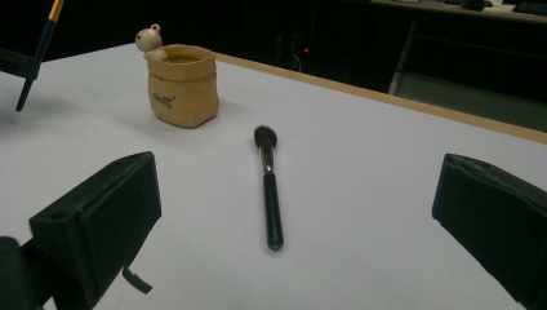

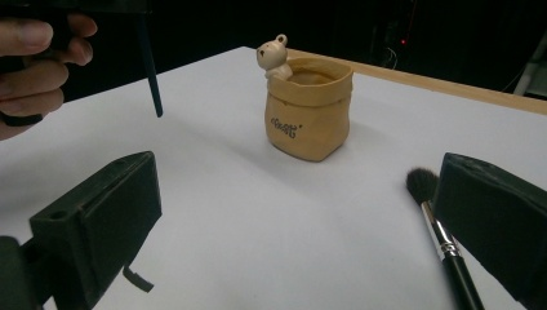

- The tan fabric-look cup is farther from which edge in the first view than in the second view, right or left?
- right
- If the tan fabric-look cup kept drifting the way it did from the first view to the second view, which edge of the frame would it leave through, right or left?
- right
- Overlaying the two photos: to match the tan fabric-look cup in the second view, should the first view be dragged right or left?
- right
